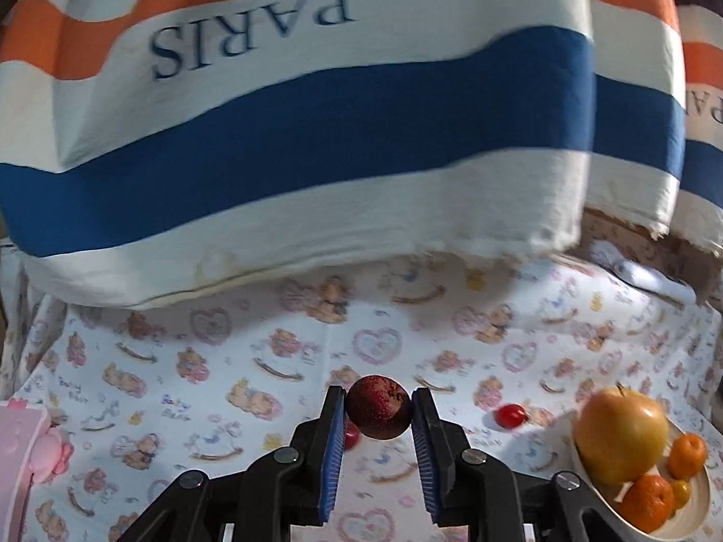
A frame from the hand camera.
Which side edge, right or left, would the yellow apple leave the frame through if it took the longest horizontal path out?
A: left
B: right
A

If the striped cloth printed PARIS and the yellow apple swapped places, would the striped cloth printed PARIS end up farther left in the picture?
A: yes
B: no
B

A rangefinder aimed at the dark red round fruit at (x=378, y=407) accidentally measured the yellow apple instead. Is the resulting reading for the dark red round fruit at (x=378, y=407) too low or too high?
A: too high
B: too low
A

